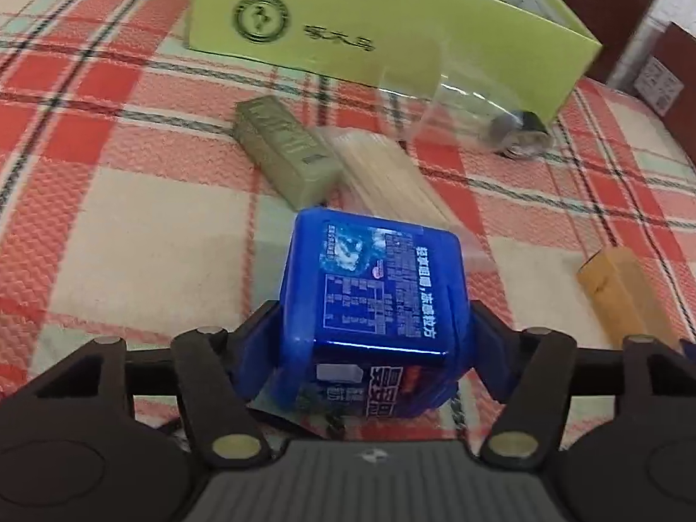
Do you know how wide the olive bar is?
Answer:
3.0 centimetres.
The olive bar — real length?
Answer:
6.5 centimetres.
How far into the scene is the green open box at x=368, y=15, counting from the camera?
Answer:
27.4 centimetres.
Which of these is closer to the viewer: the blue gum box at x=375, y=293 or the olive bar?
Answer:
The blue gum box.
